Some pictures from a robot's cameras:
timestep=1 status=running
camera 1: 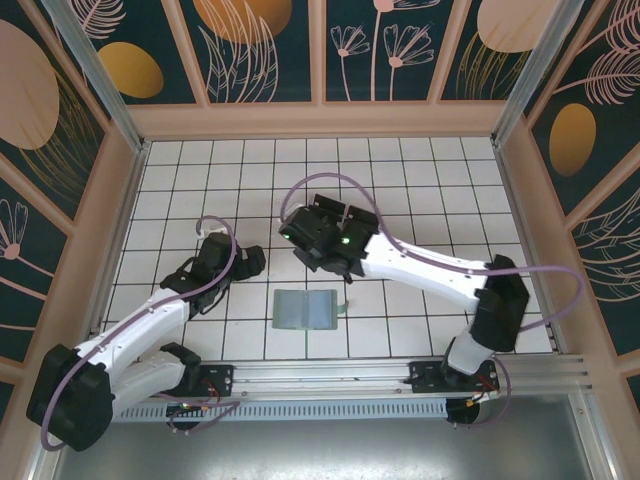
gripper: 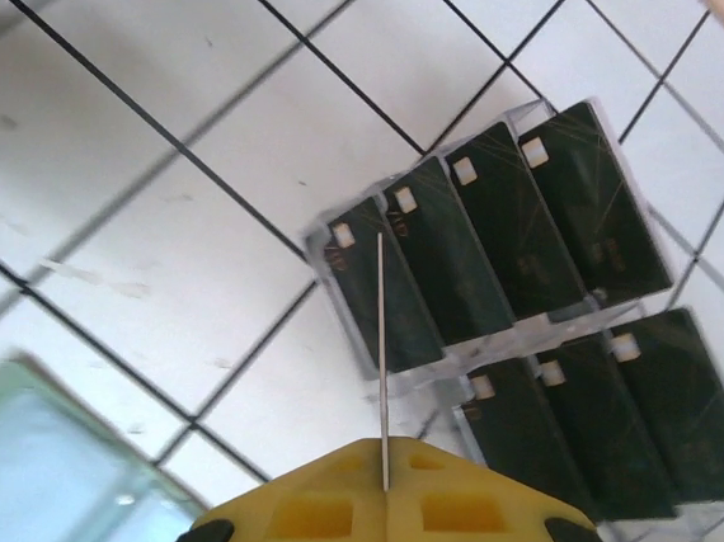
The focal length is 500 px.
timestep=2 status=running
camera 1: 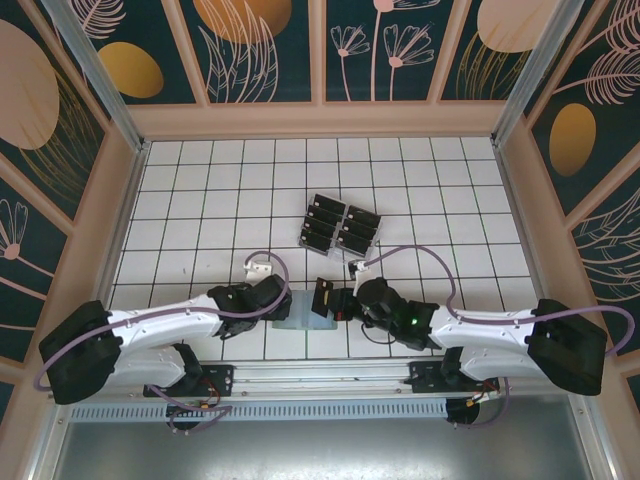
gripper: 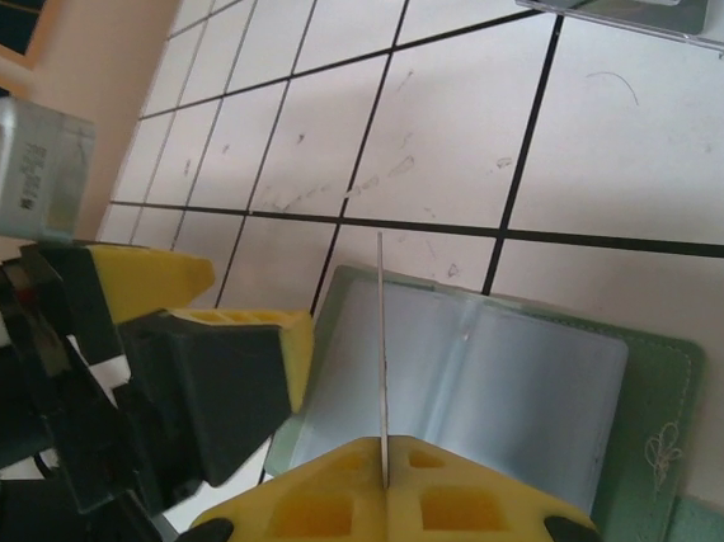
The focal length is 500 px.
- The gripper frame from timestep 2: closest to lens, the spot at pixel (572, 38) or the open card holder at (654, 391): The open card holder at (654, 391)
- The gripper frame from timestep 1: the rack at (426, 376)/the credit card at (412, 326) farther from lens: The rack
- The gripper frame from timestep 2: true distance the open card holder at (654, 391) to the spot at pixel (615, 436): 0.7 inches
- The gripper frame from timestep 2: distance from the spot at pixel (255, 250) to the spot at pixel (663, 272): 9.2 inches
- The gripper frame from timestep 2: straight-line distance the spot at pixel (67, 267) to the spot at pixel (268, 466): 5.3 inches
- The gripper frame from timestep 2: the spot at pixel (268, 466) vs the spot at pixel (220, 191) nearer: The spot at pixel (268, 466)
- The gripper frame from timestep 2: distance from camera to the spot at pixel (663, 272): 5.9 inches
